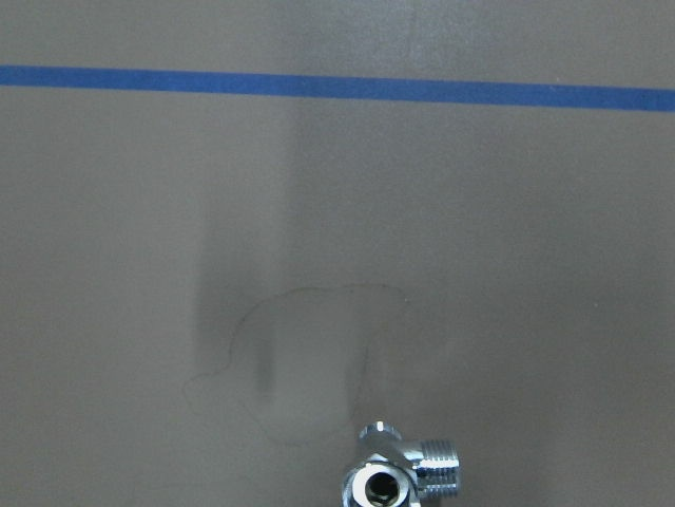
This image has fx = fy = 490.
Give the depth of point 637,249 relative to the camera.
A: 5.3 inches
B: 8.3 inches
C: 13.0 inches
B
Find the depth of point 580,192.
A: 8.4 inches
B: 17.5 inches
A
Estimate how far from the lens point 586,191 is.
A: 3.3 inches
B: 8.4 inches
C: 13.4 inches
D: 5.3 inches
B
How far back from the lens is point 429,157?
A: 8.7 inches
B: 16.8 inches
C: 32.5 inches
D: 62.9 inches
A
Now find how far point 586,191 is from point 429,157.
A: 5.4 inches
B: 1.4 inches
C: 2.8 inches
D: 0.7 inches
C
